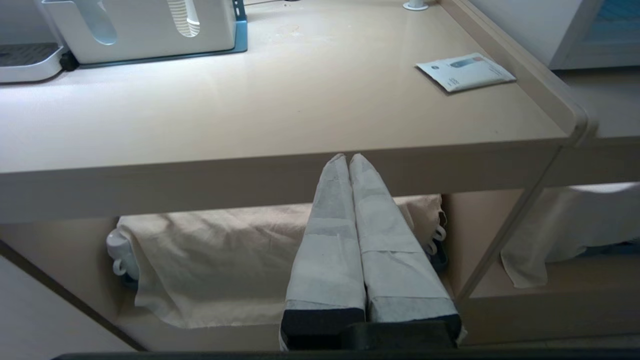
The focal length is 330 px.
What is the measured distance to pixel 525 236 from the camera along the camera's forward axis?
76.7cm

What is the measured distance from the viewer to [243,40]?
0.617 metres

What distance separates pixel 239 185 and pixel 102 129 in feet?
0.674

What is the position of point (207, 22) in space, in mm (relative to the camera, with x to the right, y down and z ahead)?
(-191, -273, 547)

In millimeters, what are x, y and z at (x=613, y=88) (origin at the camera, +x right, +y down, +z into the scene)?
(429, -140, 472)

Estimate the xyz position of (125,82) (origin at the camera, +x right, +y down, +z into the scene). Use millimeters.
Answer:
(-316, -165, 524)

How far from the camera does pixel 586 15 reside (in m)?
0.430

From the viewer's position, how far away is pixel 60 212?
440mm

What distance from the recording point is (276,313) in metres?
0.749

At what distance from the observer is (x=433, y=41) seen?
0.598m

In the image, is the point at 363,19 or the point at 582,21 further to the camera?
the point at 363,19

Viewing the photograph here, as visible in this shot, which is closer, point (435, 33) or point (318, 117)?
point (318, 117)

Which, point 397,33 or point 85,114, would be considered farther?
point 397,33

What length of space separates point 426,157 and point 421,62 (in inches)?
8.69

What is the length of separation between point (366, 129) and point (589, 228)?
2.129 ft

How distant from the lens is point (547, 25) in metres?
0.475

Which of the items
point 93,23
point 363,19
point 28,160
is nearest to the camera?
point 28,160

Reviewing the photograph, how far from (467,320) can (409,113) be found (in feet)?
2.229

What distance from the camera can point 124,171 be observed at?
39.0 cm

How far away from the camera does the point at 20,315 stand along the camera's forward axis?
0.630m

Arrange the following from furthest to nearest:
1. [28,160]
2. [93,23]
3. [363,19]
[363,19], [93,23], [28,160]

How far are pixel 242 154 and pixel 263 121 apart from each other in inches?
2.66

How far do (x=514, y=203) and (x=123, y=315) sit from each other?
851mm
